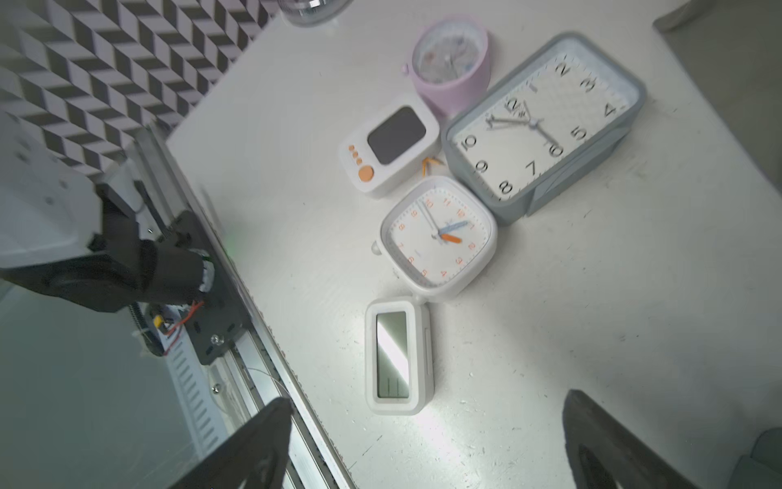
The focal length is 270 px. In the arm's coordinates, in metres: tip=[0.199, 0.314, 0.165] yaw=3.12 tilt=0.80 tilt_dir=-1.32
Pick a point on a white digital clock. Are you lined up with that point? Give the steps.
White digital clock: at (398, 355)
Where the gripper would land if lowered vertically: (446, 367)
Error right in the image ~ -0.038 m
Error up in the image ~ 0.009 m
Image right, in the arm's axes = (cos(yaw), sin(yaw)) = (cos(3.12), sin(3.12)) = (-1.000, 0.022)
Image up, in the arm's axes = (-sin(yaw), cos(yaw)) = (-0.022, -1.000)
Move = error right * image right + error up * image up = -0.038 * (-1.000, 0.022) + 0.009 * (-0.022, -1.000) = (0.038, -0.010) m
Target = tip + move = (0.199, 0.314) + (0.038, -0.010) = (0.237, 0.304) m
Distance to move = sqrt(0.038**2 + (-0.010)**2) = 0.039 m
Lined up (within 0.02 m)? 0.039 >= 0.02, so no
